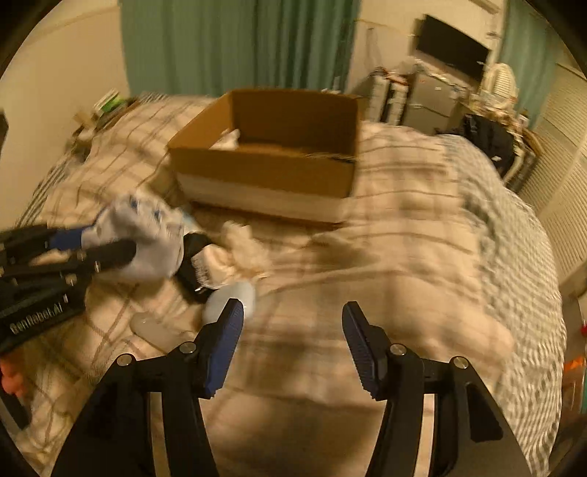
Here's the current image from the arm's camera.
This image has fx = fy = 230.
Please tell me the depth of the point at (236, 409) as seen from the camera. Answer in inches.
It's roughly 4.2 inches from the lens.

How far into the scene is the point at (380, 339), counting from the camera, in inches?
3.0 inches or so.

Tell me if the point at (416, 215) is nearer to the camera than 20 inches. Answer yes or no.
yes

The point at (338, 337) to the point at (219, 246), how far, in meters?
roughly 0.140 meters

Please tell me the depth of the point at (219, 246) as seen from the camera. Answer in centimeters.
Estimated at 21.4 centimeters.

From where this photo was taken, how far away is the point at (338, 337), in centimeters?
13.9 centimeters or so.

